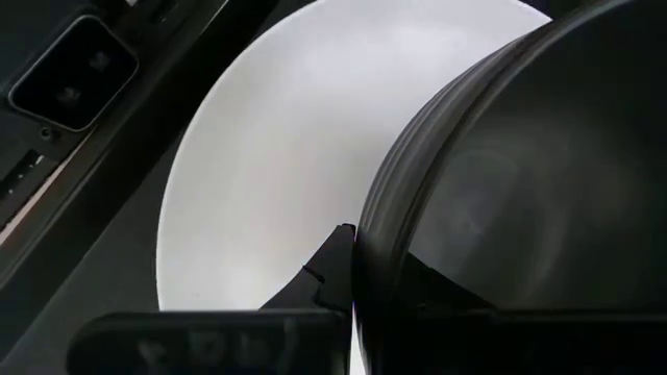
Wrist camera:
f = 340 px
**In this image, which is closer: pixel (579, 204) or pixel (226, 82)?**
pixel (579, 204)

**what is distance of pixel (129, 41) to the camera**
~147mm

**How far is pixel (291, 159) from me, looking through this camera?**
~168mm

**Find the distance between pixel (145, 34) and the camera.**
~150mm

